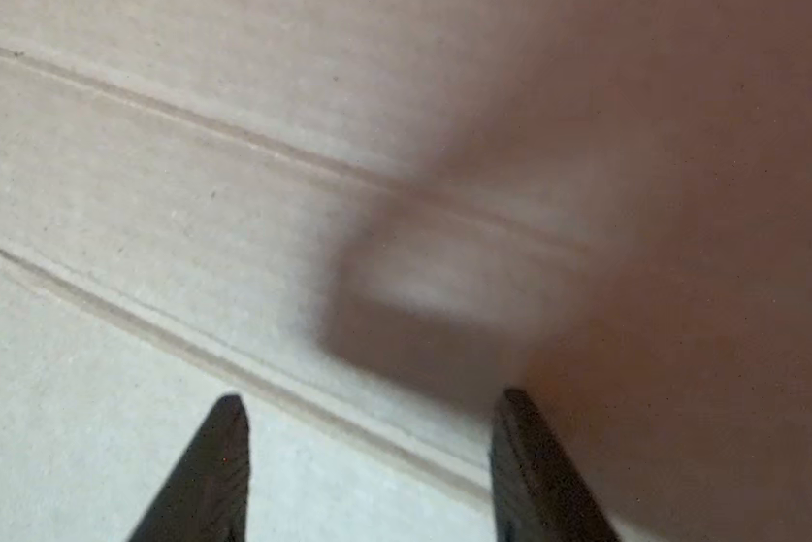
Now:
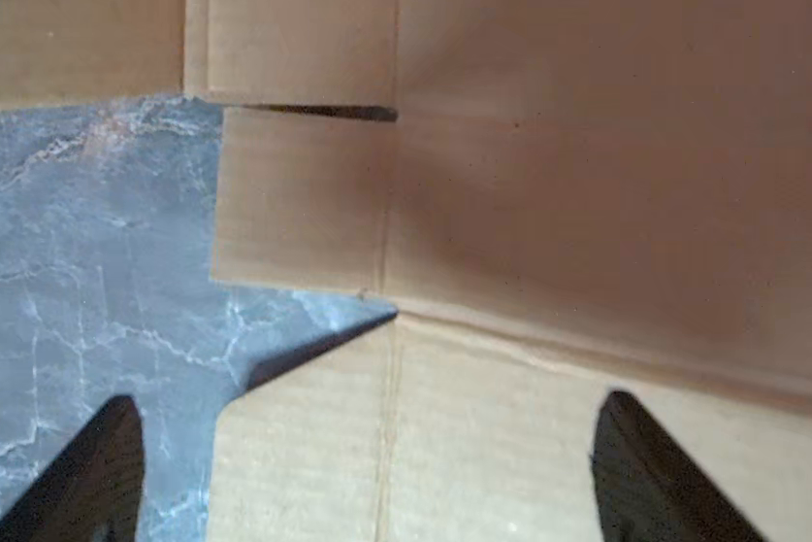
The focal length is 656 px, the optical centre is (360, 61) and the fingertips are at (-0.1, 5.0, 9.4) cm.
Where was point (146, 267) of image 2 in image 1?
out of view
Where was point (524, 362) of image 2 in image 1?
[19, 283]
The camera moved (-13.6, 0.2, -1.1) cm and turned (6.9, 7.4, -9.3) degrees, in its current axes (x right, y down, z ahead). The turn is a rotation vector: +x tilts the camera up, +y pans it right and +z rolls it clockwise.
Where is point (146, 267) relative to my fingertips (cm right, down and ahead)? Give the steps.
Same point in image 1: out of view, so can't triangulate
Depth by eye ≈ 16.1 cm
Right of the camera ≈ -5.2 cm
Down from the camera ≈ 4.7 cm
From the fingertips = (right, down, depth) - fingertips = (-5.2, 4.7, 16.1) - (-0.1, 5.0, 9.4) = (-5.1, -0.3, 6.7) cm
If I closed now, would that point be between the fingertips? no
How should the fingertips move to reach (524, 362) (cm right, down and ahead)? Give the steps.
Same point in image 1: (19, 283)
Lens distortion: small
With the camera's turn undone = (19, 283) rotated by (-6.9, -7.4, 9.3) degrees = (-161, 324)
Parallax in x = -161 - 524 = -685 px
Pixels from centre = -161 - 360 = -521 px
Depth = (focal length · move right - pixels from centre · move ahead) / parallax = (656 · (-13.6) - (-521) · (-1.1)) / (-685) = (-8921.6 - 573.1) / (-685) = -9494.7 / (-685) = 13.9 cm
Right of the camera ≈ 3.5 cm
Down from the camera ≈ 6.0 cm
From the fingertips = (right, down, depth) - fingertips = (3.5, 6.0, 13.9) - (-0.1, 5.0, 9.4) = (3.6, 1.0, 4.5) cm
If I closed now, would that point be between the fingertips? no
